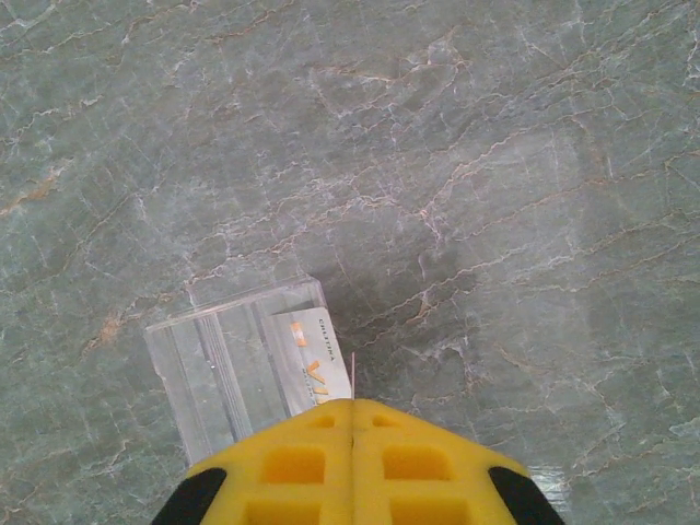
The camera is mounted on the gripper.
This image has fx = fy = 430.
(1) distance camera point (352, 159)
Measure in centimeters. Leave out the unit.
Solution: 23.4
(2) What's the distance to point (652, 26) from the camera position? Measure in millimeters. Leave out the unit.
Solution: 204
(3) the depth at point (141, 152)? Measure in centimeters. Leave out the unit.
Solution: 25.6
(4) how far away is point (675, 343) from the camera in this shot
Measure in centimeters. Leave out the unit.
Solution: 21.2
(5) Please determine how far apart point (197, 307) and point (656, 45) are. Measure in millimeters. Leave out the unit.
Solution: 279
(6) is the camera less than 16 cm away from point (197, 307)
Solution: no
